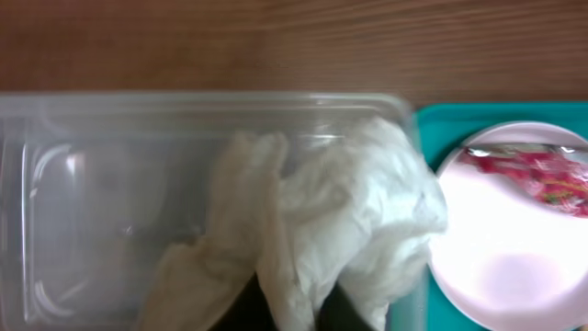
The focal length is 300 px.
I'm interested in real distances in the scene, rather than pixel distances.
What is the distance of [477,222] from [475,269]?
0.044 m

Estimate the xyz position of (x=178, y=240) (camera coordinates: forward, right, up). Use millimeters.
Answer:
(260, -102, -65)

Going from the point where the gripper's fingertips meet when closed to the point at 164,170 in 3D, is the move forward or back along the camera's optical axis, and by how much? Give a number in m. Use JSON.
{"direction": "forward", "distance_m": 0.168}

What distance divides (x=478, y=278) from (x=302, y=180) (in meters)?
0.262

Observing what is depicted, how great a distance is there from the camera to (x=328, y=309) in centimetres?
6.3

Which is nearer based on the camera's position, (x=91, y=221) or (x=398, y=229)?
(x=398, y=229)

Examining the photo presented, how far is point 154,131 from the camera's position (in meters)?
0.265

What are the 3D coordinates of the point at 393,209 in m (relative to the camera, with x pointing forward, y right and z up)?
(0.098, 0.032, -0.014)

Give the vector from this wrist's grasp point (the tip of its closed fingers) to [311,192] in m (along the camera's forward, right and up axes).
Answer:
(0.001, 0.006, 0.025)

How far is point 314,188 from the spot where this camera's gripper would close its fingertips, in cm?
2.7

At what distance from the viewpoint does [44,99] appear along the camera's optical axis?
26.7cm

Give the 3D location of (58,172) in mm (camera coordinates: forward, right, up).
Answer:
(259, -208, -5)

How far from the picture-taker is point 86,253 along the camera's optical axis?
262 mm

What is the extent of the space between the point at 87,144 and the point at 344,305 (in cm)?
27.9

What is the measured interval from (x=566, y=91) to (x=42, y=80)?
0.493 metres

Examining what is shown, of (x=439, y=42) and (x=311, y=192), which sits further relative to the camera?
(x=439, y=42)

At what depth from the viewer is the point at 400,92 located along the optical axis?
11.03 inches

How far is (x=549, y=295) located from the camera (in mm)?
273

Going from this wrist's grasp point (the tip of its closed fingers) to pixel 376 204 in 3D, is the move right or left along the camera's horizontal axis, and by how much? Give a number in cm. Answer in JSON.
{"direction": "right", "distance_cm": 2.7}

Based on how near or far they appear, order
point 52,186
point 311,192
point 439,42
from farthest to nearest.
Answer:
point 439,42, point 52,186, point 311,192

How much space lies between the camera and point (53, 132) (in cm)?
25.6

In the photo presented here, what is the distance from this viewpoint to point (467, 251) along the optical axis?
0.275m

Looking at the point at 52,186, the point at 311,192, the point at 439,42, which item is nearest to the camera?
the point at 311,192

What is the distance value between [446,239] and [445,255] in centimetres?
1.4

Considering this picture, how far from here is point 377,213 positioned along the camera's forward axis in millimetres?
96

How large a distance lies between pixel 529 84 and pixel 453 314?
233 millimetres

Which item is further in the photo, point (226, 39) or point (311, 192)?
point (226, 39)
